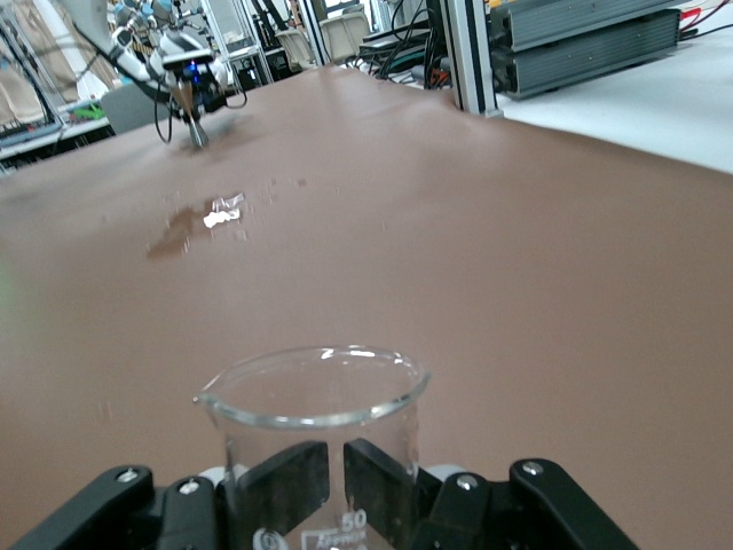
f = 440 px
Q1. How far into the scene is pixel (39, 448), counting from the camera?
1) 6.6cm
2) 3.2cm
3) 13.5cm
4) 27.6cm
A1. 4

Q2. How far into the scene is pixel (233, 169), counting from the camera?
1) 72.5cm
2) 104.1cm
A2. 1

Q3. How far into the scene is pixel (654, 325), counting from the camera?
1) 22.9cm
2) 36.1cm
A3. 1

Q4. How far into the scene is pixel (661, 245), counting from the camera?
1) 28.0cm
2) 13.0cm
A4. 1

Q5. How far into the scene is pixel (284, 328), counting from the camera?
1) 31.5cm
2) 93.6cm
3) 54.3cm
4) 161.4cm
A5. 1

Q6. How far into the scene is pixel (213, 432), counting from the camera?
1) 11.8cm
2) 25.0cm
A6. 2

